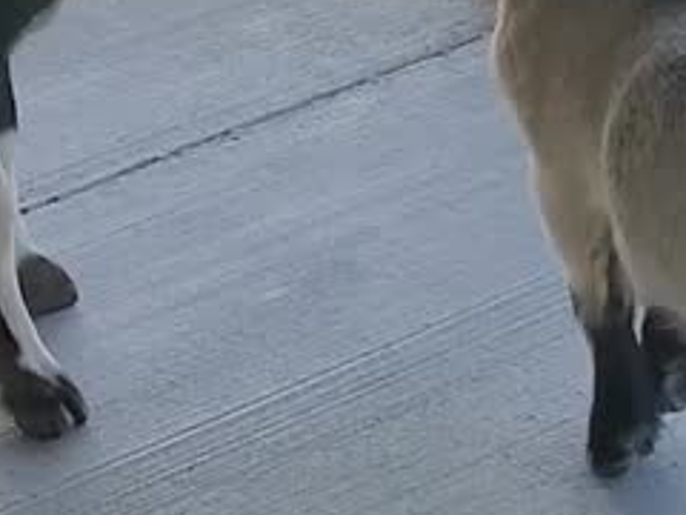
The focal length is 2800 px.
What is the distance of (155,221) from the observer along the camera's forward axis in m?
4.27

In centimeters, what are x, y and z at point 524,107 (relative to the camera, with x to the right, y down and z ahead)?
(21, -18, 334)

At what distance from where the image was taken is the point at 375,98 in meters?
4.54

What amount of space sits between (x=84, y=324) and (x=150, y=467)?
1.24 feet

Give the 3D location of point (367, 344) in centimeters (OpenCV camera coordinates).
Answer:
(3, 12, 395)

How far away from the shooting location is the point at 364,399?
3844 millimetres

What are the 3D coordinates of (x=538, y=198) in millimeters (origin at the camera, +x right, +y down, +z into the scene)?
(235, -71, 3397)

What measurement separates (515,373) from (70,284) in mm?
679

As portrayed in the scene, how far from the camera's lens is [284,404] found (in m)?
3.84

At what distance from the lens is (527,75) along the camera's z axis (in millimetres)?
3311

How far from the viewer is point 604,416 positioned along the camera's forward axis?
3602mm

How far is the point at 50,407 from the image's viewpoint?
379 centimetres

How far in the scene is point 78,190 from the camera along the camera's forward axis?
436 cm

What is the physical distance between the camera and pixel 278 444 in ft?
12.3
